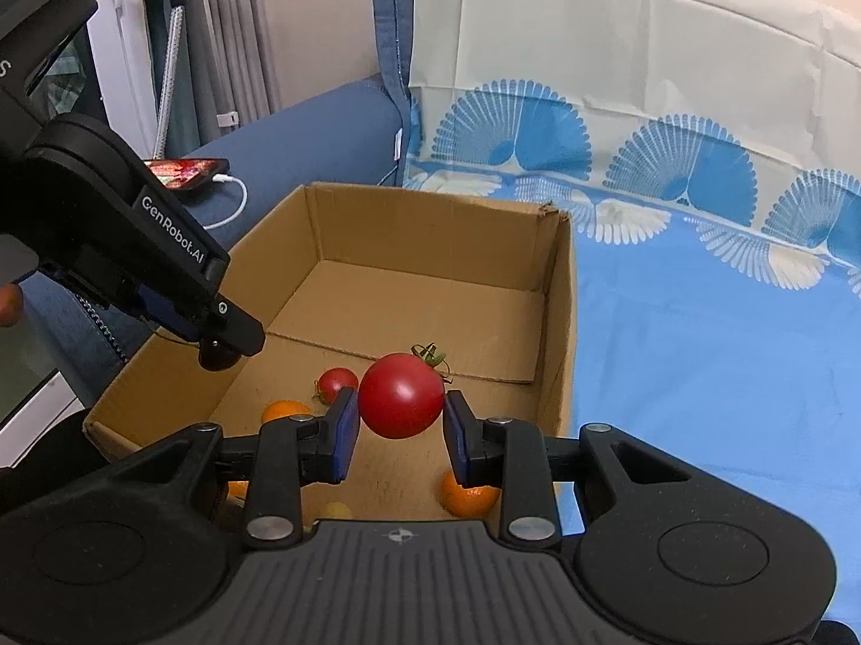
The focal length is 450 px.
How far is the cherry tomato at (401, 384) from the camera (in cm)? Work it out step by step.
True size ≈ 2.8 cm
Edges: (401, 353), (401, 439)
Apparent size = 439 - 353 = 86 px
Distance = focal length · true size / apparent size = 450 · 2.8 / 86 = 14.7 cm
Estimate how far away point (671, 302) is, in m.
0.472
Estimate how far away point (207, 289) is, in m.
0.150
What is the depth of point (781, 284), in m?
0.468
